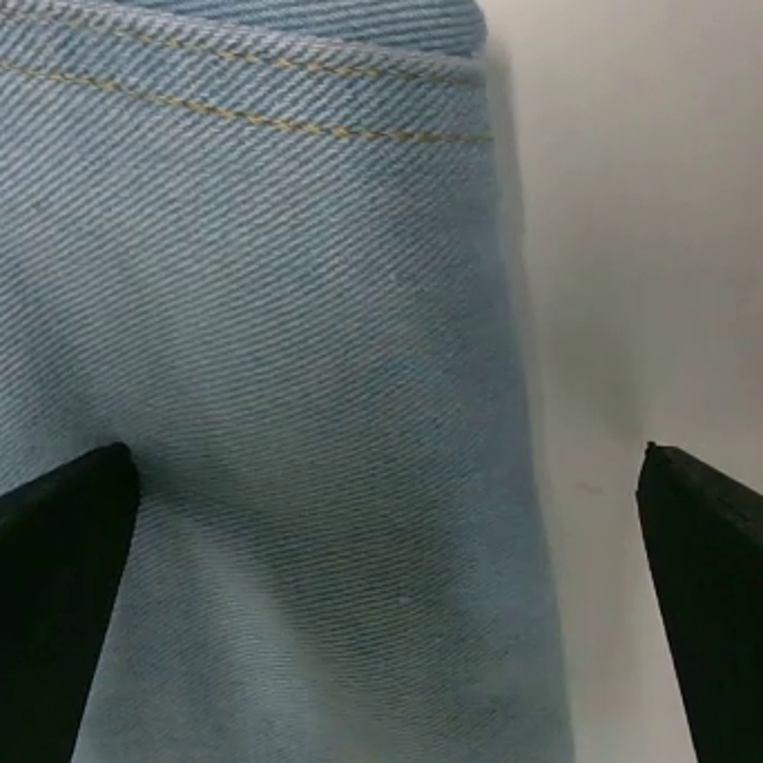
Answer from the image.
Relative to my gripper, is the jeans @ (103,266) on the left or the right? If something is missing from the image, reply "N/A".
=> left
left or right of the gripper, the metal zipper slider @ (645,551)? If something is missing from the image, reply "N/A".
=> N/A
